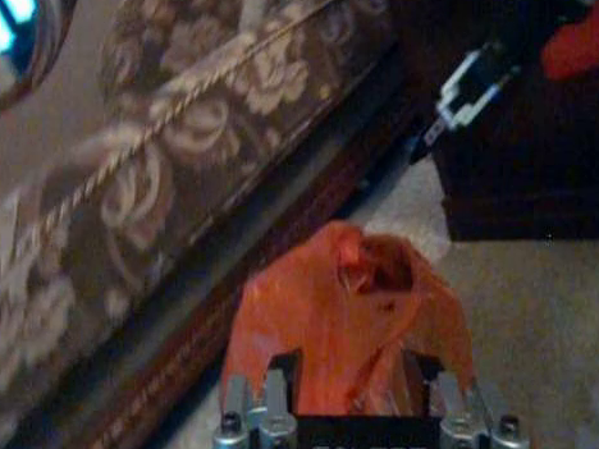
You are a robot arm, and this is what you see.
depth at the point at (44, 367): 65 centimetres.
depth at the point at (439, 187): 108 centimetres.
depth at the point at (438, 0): 71 centimetres.
